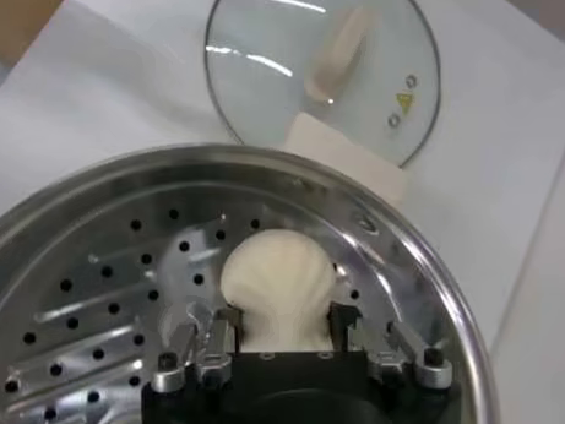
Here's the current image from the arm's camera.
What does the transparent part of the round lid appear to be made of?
The transparent part of the lid appears to be made of glass.
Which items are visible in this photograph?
The photograph shows a perforated metal steamer, a pale bun, a transparent lid with a light-coloured handle, a black and silver gripper, and a white surface.
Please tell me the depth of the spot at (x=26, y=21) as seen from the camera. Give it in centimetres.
107.8 centimetres
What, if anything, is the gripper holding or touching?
A pale, rounded bun
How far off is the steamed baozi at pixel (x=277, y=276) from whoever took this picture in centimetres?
23.3 centimetres
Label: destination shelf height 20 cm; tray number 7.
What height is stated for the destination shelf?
The stated height of the destination shelf is 20 cm.
